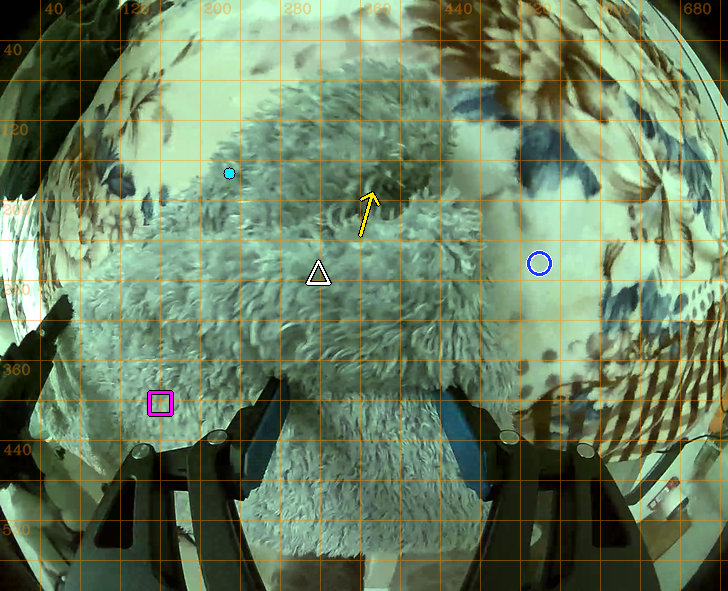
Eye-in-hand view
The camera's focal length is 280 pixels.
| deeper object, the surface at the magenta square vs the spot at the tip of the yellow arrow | the surface at the magenta square |
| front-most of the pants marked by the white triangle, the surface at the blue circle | the pants marked by the white triangle |
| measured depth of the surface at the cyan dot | 3.8 inches |
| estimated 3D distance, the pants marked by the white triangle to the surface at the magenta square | 4.6 inches |
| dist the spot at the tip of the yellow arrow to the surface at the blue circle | 4.1 inches |
